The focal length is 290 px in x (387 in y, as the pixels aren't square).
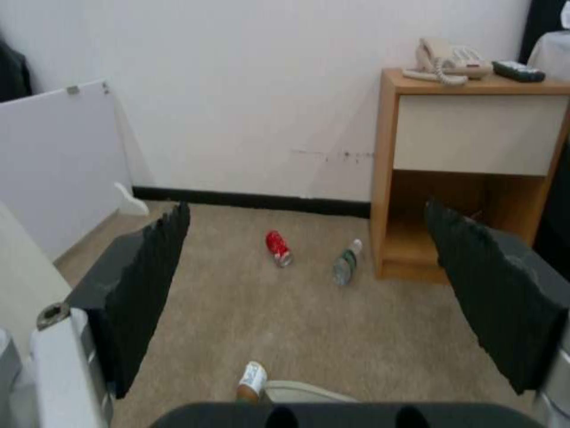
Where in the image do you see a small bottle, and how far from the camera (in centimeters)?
(346, 265), 91.0 centimeters

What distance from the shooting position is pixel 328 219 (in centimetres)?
118.8

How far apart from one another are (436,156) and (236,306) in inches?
25.14

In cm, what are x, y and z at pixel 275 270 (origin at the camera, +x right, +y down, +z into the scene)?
(-3.5, 14.2, 97.0)

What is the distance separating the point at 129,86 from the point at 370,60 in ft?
3.176

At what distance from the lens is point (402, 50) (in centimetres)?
97.9

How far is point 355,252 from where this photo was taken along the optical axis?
3.218 ft

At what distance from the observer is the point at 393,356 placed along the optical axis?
28.37 inches

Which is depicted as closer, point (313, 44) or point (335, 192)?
point (313, 44)

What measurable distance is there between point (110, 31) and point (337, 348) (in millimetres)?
1214

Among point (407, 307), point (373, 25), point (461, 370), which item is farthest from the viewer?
point (373, 25)

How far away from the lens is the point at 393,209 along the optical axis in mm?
1087

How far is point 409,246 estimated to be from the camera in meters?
0.926

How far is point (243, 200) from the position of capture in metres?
1.272

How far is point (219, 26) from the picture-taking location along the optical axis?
106.0 centimetres

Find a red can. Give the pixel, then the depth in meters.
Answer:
(277, 247), 0.996 meters

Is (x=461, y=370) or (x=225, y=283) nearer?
(x=461, y=370)

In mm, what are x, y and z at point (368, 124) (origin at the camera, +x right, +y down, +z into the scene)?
(306, -249, 1078)

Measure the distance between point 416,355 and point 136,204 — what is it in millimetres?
1149
